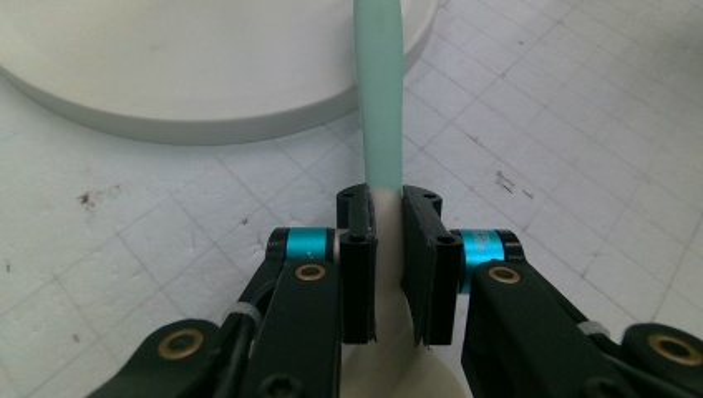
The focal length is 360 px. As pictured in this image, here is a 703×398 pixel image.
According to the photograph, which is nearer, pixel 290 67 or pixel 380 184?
pixel 380 184

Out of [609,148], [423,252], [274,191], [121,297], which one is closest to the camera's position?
[423,252]

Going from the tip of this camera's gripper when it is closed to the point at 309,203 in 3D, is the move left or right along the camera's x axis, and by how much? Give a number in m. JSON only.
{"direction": "left", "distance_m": 0.025}

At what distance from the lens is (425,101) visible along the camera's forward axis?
0.491 feet

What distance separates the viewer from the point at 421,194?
3.66 inches

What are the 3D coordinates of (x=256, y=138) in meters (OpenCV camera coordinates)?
(-0.034, -0.021, 0.131)

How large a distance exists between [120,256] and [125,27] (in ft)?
0.298

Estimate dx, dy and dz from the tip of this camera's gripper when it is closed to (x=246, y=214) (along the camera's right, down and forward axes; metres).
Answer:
(-0.045, -0.001, 0.007)

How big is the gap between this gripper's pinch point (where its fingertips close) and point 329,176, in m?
0.028

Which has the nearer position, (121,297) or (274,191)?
(121,297)

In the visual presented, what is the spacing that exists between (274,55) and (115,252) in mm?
89

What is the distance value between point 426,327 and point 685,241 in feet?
0.398

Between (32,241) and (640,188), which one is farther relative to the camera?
(640,188)

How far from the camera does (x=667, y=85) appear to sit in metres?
0.170

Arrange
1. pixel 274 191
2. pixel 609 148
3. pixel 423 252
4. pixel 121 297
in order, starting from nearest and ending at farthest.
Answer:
pixel 423 252, pixel 121 297, pixel 274 191, pixel 609 148

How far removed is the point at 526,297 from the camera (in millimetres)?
62

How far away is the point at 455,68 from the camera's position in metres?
0.160

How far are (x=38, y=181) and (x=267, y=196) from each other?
75 mm

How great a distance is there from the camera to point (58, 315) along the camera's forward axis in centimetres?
10.0

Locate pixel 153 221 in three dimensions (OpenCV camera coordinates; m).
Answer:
(-0.064, 0.008, 0.115)

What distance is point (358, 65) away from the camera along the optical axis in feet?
0.351

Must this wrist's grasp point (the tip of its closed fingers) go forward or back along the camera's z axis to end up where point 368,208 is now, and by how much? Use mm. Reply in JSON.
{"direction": "back", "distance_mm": 27}

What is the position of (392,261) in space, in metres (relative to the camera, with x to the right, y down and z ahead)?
(0.011, 0.016, 0.092)

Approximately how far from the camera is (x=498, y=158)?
0.459 ft

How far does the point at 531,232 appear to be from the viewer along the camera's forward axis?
0.126m

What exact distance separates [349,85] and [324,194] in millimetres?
43

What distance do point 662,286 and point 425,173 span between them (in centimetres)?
8.9
